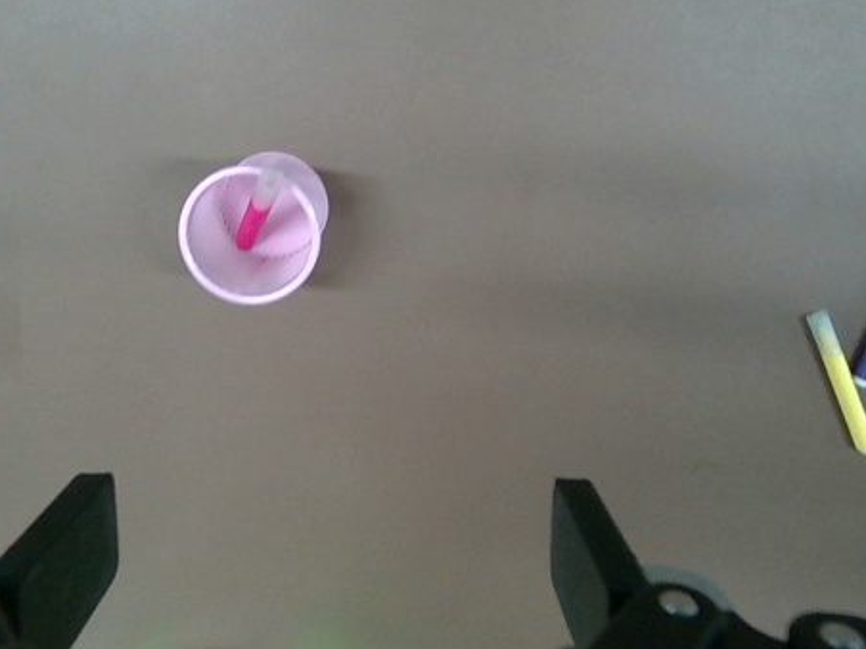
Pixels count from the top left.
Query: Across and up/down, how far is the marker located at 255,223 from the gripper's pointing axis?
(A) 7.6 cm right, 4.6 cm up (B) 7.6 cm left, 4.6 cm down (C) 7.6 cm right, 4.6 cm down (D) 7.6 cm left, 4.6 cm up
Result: (D) 7.6 cm left, 4.6 cm up
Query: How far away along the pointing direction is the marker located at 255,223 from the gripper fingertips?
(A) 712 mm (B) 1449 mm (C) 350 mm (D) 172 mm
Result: (C) 350 mm
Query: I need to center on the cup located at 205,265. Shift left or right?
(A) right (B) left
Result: (B) left
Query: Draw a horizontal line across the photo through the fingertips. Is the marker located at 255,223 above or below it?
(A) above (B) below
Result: (A) above
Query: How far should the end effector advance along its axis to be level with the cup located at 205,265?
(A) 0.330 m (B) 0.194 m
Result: (A) 0.330 m
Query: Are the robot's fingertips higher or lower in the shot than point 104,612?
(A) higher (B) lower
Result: (A) higher
